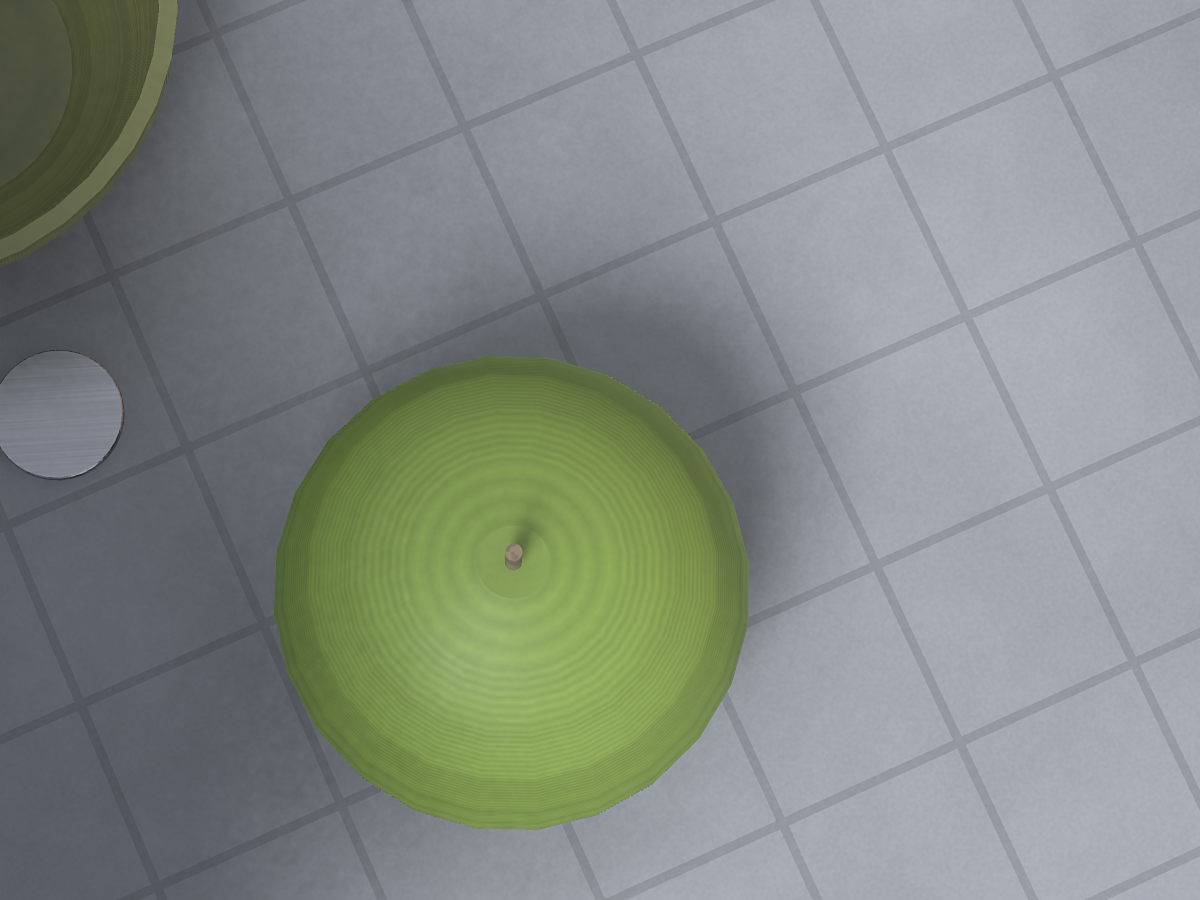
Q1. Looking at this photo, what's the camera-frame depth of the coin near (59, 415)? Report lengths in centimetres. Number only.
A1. 47.5

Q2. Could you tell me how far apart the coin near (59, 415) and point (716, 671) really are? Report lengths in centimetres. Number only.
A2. 12.9

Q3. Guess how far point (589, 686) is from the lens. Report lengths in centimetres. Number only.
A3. 40.8

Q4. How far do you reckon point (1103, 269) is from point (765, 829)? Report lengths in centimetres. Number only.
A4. 11.5

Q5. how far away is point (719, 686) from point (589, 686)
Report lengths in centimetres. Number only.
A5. 2.8

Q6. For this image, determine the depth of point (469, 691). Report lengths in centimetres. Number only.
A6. 40.6

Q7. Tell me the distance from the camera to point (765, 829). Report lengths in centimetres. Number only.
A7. 46.9

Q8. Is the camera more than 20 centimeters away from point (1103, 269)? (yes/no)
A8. yes

